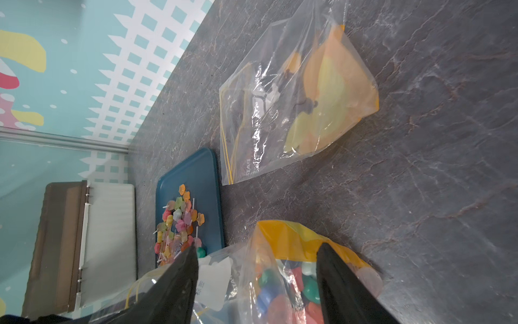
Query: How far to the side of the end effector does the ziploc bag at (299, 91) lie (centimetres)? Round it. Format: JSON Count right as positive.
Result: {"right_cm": 6}
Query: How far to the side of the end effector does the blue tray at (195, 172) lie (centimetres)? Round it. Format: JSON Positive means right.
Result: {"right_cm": -13}
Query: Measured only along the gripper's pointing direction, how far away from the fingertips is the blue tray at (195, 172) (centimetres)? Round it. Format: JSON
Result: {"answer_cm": 27}
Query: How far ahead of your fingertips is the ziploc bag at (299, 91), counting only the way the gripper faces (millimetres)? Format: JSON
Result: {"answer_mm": 185}
